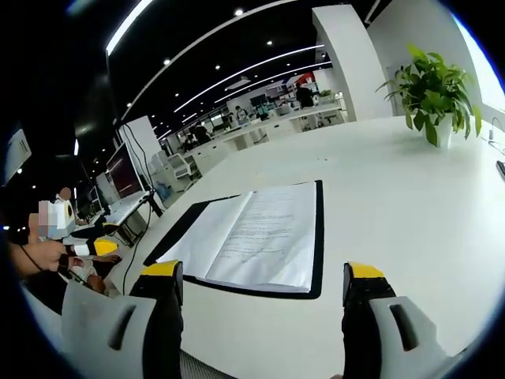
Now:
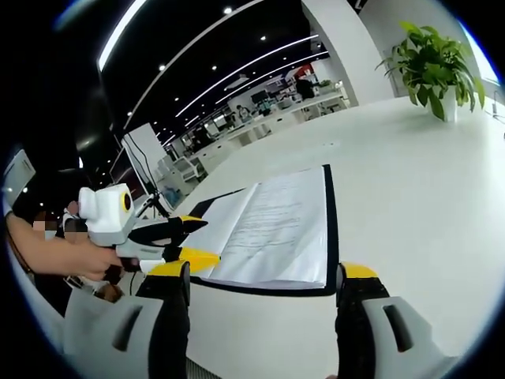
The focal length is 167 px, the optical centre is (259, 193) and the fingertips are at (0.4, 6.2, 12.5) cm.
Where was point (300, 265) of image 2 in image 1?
[289, 272]
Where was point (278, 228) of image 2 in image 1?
[271, 237]
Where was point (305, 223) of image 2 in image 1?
[295, 234]
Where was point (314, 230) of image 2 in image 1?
[303, 241]
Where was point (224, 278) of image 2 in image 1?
[219, 279]
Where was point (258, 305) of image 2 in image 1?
[251, 304]
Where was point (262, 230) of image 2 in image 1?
[256, 237]
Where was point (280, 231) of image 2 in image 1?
[272, 240]
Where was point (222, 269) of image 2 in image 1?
[217, 271]
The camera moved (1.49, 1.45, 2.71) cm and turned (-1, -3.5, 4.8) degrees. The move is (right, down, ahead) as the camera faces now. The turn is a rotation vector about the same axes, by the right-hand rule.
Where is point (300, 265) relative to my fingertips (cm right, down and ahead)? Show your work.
Match in image 1: (289, 272)
Lens distortion: small
Without the rotation = (289, 272) rotated by (1, 3.5, -4.8) degrees = (306, 266)
Parallax in x = 306 - 300 = 6 px, too small to triangulate
Estimated depth ≈ 18.5 cm
Right of the camera ≈ 5.0 cm
Down from the camera ≈ 8.8 cm
Offset = (right, down, depth) - fingertips = (5.0, 8.8, 18.5) - (0.4, 6.2, 12.5) = (4.6, 2.6, 6.0) cm
Between the fingers? no
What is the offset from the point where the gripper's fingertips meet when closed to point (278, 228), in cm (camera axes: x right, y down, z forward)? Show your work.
Match in image 1: (271, 237)
Lens distortion: small
Without the rotation = (271, 237) rotated by (1, 3.5, -4.8) degrees = (285, 233)
Parallax in x = 285 - 278 = 7 px, too small to triangulate
Estimated depth ≈ 27.3 cm
Right of the camera ≈ 3.3 cm
Down from the camera ≈ 5.9 cm
Offset = (right, down, depth) - fingertips = (3.3, 5.9, 27.3) - (0.4, 6.2, 12.5) = (2.9, -0.3, 14.8) cm
Between the fingers? no
